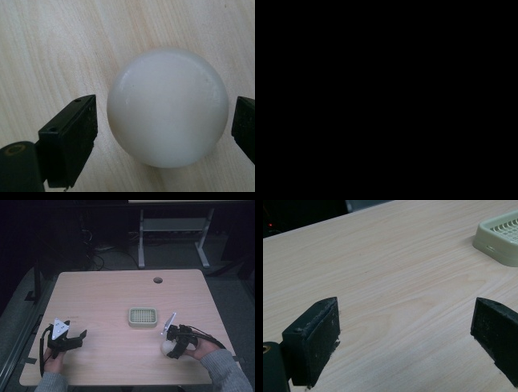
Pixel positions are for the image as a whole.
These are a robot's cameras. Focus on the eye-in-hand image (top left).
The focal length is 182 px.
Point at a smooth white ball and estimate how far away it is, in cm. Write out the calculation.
Position in the image: (167, 106)
Edges: (107, 108), (228, 108)
Size in the image = 228 − 107 = 121 px
True size ≈ 6.3 cm
Depth = focal length × true size ÷ size in the image = 182 × 6.3 ÷ 121 = 9.5 cm
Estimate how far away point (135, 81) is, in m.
0.09
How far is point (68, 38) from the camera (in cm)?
12.7
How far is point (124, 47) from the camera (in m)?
0.13
